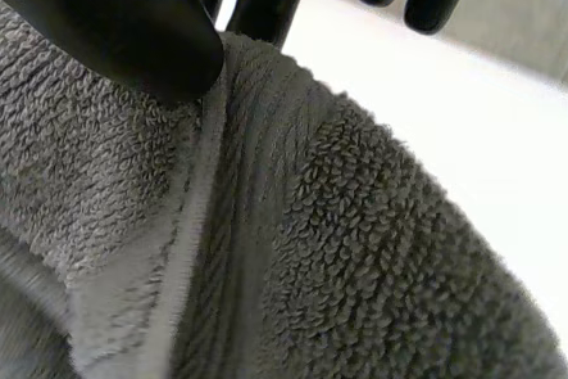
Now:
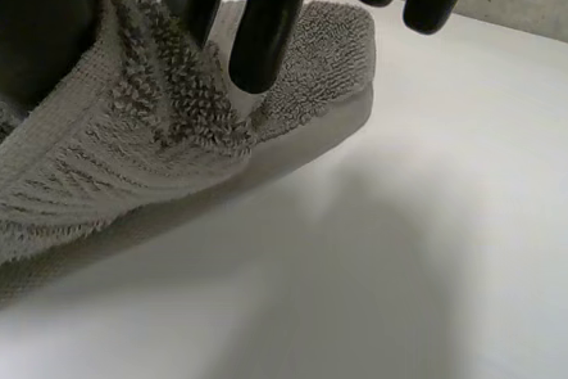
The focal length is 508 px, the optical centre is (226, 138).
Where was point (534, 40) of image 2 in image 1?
out of view
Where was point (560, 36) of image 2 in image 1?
out of view
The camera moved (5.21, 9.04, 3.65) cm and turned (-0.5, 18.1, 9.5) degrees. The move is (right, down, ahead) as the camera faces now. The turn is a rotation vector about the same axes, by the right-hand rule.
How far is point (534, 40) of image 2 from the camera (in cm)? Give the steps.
In image 1: out of view, so can't triangulate
Depth by eye: about 54.4 cm
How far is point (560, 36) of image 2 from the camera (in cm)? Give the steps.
In image 1: out of view, so can't triangulate
Depth by eye: about 55.8 cm
